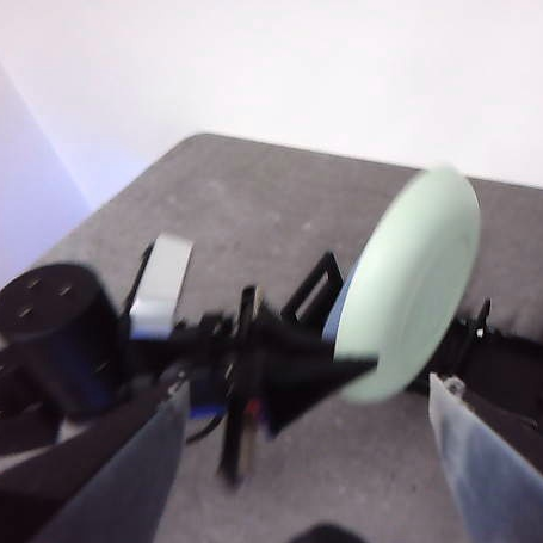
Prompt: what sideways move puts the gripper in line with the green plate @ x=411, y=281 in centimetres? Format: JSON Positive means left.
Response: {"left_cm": -6.5}

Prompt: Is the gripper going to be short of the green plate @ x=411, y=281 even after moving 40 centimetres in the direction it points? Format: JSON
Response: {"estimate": false}

